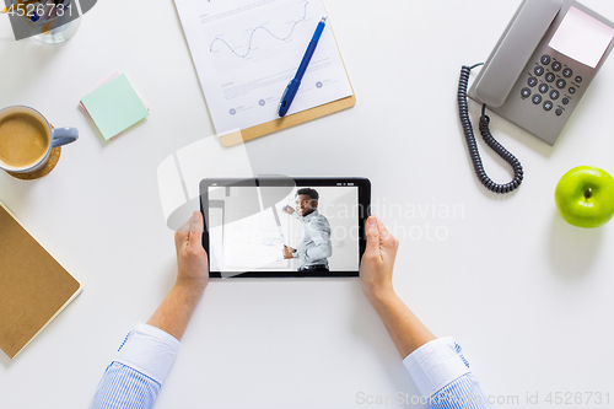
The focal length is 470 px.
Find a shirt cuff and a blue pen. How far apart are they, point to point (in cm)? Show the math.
Shirt cuff: pixel (435, 365), depth: about 59.9 cm
Blue pen: pixel (300, 71), depth: about 62.0 cm
Difference in the image plane: about 42.2 cm
Depth difference = 62.0 - 59.9 = 2.1 cm
Total distance = sqrt(difference in the image plane^2 + depth difference^2) = sqrt(42.2^2 + 2.1^2) = 42.3 cm
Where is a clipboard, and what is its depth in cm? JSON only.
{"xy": [291, 118], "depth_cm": 63.3}
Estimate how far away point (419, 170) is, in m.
0.642
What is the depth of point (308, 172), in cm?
63.9
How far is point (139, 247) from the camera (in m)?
0.632
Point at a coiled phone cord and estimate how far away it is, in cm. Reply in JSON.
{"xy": [486, 139], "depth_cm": 63.8}
